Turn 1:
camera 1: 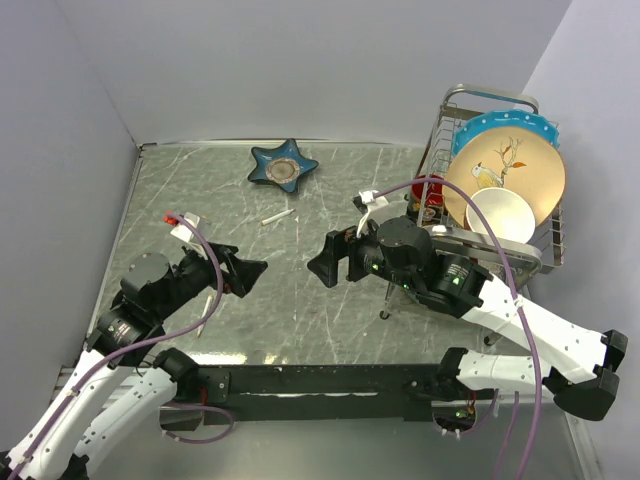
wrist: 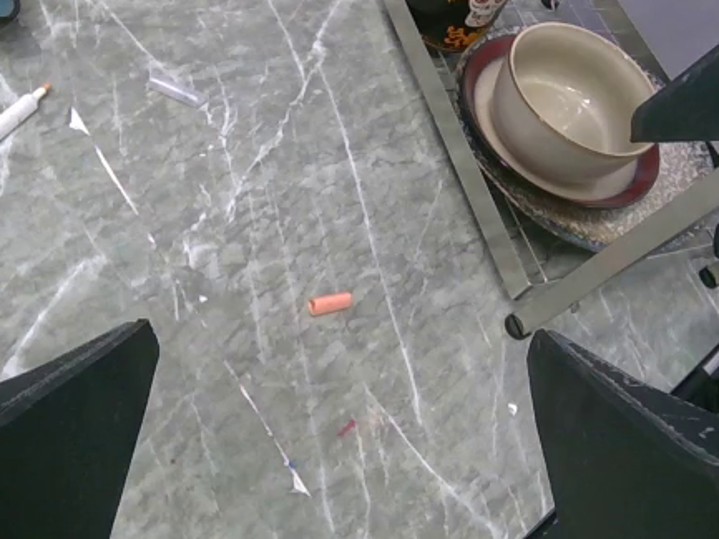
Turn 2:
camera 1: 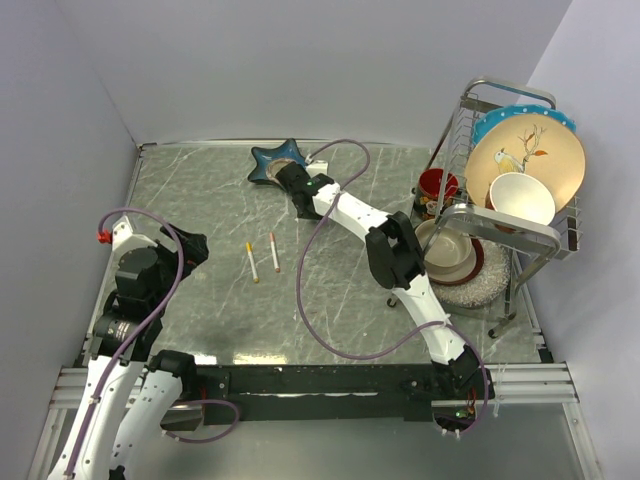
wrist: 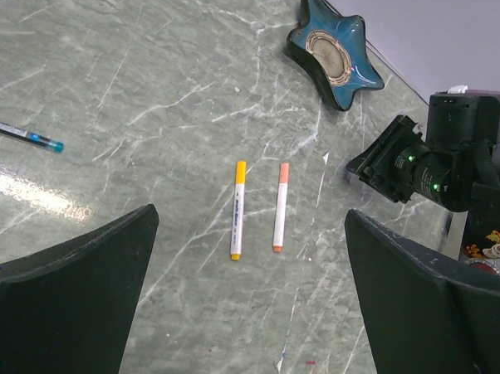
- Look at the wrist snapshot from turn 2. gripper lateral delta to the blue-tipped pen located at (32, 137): 20.9 cm left
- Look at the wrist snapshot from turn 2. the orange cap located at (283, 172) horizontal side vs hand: right
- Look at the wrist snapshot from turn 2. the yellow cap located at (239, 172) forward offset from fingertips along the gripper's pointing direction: 18.7 cm
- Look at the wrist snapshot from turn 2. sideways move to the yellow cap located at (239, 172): 2.7 cm left
